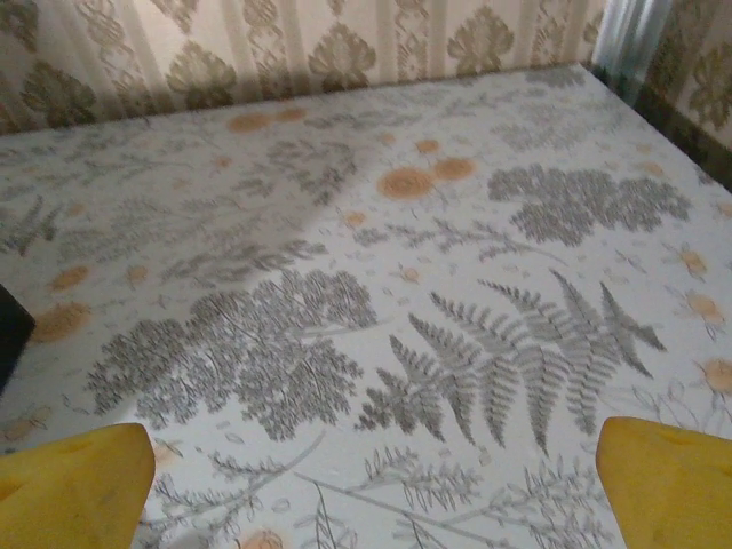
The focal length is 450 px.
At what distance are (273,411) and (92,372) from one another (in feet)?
0.346

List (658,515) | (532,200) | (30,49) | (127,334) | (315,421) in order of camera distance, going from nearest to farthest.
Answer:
1. (658,515)
2. (315,421)
3. (127,334)
4. (532,200)
5. (30,49)

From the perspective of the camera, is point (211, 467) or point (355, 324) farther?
point (355, 324)

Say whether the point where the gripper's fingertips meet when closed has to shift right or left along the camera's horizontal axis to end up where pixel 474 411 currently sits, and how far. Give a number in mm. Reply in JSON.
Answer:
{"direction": "right", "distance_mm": 47}

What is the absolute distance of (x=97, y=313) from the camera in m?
0.264

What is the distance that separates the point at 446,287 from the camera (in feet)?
0.851

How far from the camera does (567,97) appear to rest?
41.2 centimetres

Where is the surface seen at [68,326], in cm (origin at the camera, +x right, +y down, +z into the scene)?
(-17.7, 3.1, 26.0)

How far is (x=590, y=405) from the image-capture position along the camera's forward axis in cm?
20.3

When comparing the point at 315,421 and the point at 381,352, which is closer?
the point at 315,421

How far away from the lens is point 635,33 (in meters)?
0.435

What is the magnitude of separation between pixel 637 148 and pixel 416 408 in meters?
0.283

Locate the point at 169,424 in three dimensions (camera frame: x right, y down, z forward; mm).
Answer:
(-95, 72, 212)

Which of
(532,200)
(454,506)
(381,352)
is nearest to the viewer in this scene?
(454,506)

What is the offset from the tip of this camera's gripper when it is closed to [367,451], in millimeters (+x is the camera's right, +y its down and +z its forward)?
(-2, 42, 103)

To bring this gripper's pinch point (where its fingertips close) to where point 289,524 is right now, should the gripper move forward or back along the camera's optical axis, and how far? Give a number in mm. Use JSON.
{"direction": "forward", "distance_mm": 84}

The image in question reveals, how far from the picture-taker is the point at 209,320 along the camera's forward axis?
255 mm

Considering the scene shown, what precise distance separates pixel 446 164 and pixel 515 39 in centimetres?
20.7

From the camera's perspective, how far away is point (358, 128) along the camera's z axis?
1.307ft

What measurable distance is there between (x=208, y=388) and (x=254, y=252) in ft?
0.327

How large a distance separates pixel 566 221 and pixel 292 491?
0.231 metres

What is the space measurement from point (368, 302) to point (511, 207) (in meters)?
0.126

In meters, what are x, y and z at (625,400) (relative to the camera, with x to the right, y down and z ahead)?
(0.118, 0.058, 0.204)

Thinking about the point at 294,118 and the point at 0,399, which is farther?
the point at 294,118

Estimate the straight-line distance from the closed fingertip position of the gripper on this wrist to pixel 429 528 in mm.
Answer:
105

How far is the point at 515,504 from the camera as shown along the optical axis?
6.96 inches

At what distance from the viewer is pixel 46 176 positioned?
14.92 inches
